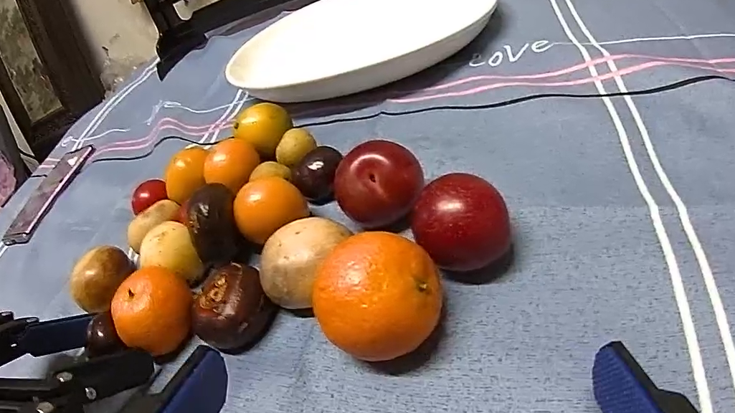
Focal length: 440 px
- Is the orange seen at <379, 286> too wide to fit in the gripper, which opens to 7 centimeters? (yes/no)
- no
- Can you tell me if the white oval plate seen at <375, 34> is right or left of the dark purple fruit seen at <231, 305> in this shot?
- right
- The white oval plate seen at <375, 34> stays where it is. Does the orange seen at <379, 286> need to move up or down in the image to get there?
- up
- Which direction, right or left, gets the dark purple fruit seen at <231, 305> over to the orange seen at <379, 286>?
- right
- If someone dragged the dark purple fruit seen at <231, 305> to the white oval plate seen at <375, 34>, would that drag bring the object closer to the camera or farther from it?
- farther
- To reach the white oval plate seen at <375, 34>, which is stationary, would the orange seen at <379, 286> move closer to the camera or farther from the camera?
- farther
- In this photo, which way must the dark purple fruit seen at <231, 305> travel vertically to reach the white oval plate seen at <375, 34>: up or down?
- up
